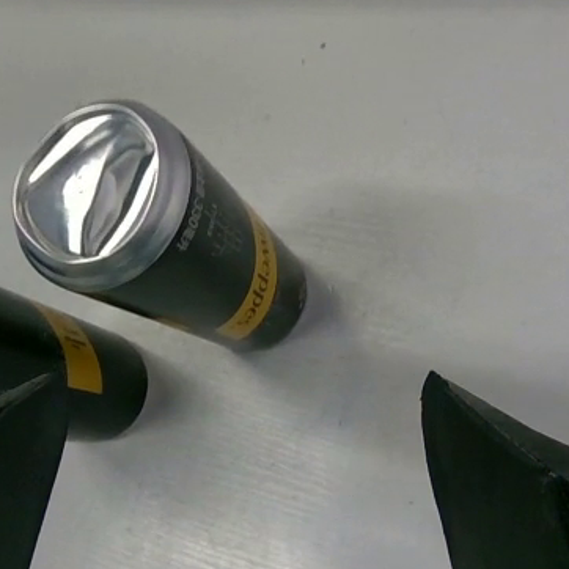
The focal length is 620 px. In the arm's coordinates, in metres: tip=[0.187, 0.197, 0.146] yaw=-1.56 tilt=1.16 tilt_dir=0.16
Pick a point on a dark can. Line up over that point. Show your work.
Dark can: at (128, 217)
Going straight down, the gripper lands at: (360, 431)
Error right in the image ≈ -0.029 m
Error up in the image ≈ 0.046 m
Image right, in the arm's axes = (cos(yaw), sin(yaw)) = (cos(-1.56), sin(-1.56)) = (0.011, -1.000)
Image up, in the arm's axes = (-sin(yaw), cos(yaw)) = (1.000, 0.011)
Move = error right · image right + error up · image up = -0.029 · (0.011, -1.000) + 0.046 · (1.000, 0.011) = (0.046, 0.030) m
New position = tip + move = (0.187, 0.197) + (0.046, 0.030) = (0.233, 0.227) m
Length of the move = √(0.046² + 0.030²) = 0.055 m
Already lined up (within 0.02 m)? 0.055 ≥ 0.02, so no
